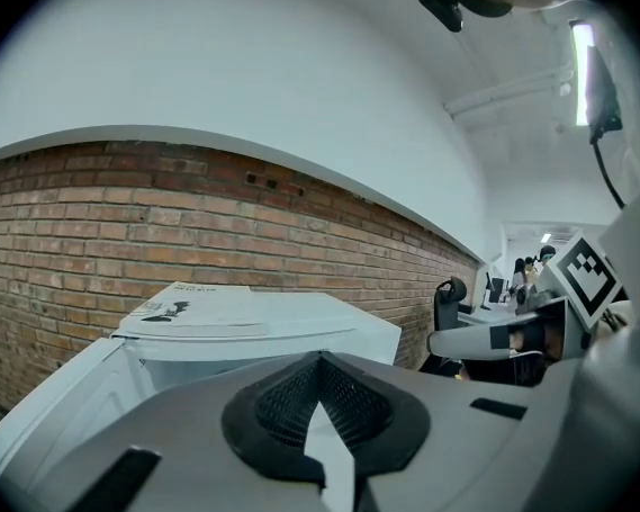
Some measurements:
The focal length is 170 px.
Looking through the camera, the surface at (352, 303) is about 81 centimetres away.
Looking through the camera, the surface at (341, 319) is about 31 centimetres away.
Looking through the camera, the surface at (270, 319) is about 26 centimetres away.
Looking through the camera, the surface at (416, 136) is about 86 centimetres away.
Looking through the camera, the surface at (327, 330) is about 25 centimetres away.
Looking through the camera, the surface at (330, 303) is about 42 centimetres away.
